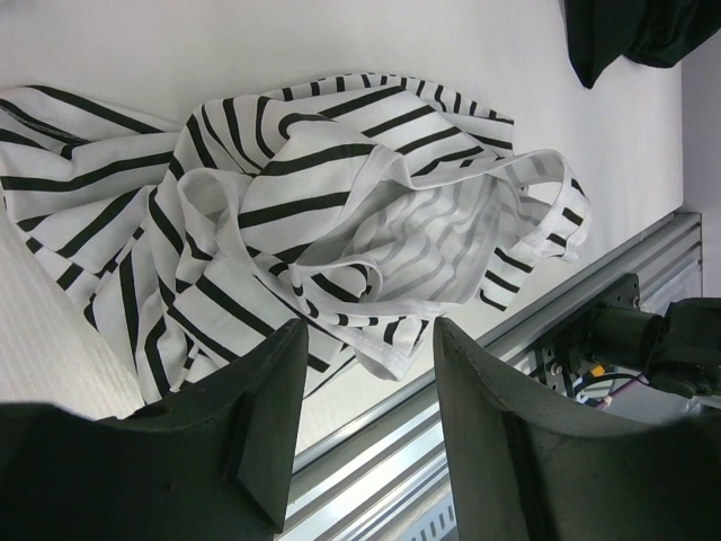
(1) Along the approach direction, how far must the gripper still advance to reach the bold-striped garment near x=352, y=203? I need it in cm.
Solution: 6.0 cm
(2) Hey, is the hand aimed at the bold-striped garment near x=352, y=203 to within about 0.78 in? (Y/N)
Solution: Y
